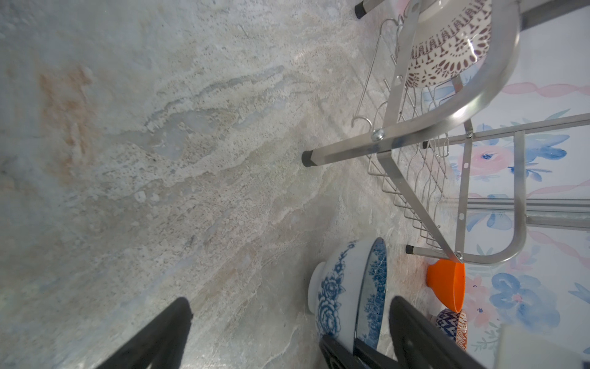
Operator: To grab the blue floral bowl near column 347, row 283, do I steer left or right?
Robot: right
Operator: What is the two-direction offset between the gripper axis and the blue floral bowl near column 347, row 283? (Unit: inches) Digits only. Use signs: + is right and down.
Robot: 1.8, 1.9
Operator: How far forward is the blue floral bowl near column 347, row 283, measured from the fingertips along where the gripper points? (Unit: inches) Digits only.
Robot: 2.0
